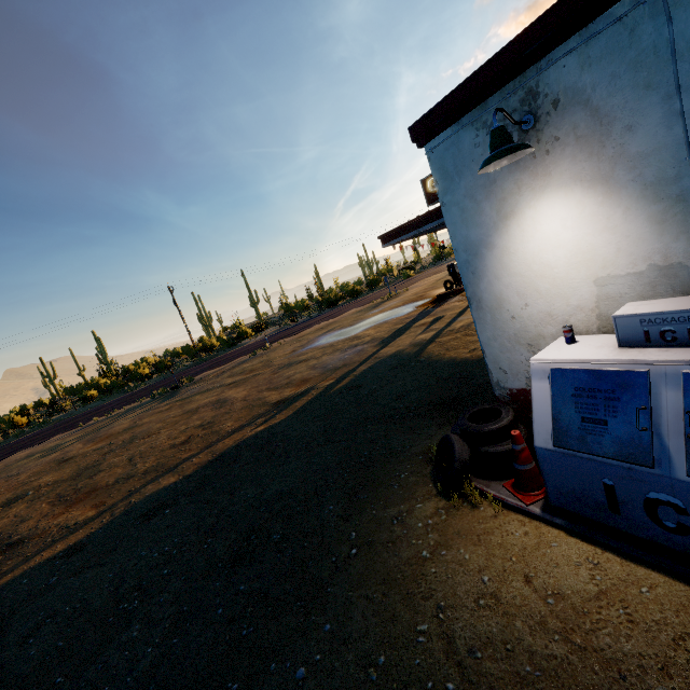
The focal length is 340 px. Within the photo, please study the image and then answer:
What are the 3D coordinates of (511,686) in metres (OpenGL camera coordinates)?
(1.15, -2.36, -2.38)

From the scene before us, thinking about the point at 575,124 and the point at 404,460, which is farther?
the point at 404,460

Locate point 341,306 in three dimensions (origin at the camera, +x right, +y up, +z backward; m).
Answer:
(-0.42, 4.30, -38.72)

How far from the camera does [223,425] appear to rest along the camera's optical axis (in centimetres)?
1120

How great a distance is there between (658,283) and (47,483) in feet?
54.7

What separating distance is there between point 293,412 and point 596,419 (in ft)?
26.7

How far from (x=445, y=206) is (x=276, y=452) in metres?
6.12

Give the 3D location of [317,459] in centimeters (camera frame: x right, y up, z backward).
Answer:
(-53, -222, -666)

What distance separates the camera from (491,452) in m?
4.02

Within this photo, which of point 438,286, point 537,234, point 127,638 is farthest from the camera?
point 438,286

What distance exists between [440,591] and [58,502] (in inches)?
449

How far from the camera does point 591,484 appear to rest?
3016mm

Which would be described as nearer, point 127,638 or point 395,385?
point 127,638

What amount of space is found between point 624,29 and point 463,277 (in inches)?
95.9

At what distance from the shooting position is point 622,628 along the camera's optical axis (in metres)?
2.44

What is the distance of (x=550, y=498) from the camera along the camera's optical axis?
11.3 feet

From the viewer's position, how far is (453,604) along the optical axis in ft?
9.92

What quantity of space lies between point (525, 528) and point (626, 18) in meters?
4.28

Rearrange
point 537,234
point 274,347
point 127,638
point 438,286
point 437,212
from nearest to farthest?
point 537,234 → point 127,638 → point 437,212 → point 274,347 → point 438,286

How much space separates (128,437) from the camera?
1420 centimetres

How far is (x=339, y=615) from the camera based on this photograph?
344 centimetres

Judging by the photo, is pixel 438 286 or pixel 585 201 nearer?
pixel 585 201

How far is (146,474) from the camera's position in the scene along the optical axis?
9.46 m
